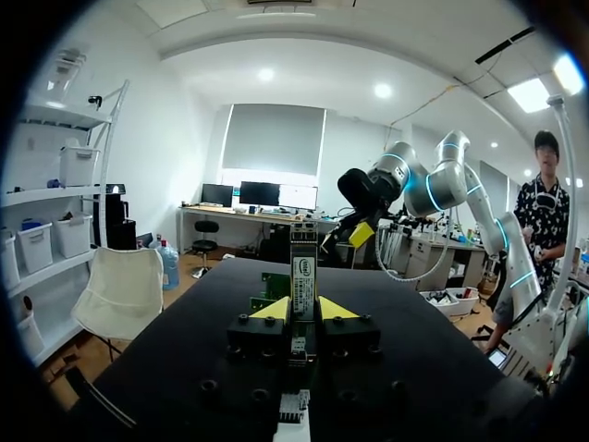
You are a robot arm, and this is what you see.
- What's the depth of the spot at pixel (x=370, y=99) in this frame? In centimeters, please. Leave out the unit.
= 225
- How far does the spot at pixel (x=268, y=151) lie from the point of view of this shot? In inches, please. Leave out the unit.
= 117
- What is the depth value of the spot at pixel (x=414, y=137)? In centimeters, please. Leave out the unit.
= 254
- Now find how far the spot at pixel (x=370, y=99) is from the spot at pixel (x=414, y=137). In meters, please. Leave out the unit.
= 1.00
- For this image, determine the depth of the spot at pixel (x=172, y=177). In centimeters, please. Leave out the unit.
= 225
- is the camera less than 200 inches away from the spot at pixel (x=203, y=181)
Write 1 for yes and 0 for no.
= 1
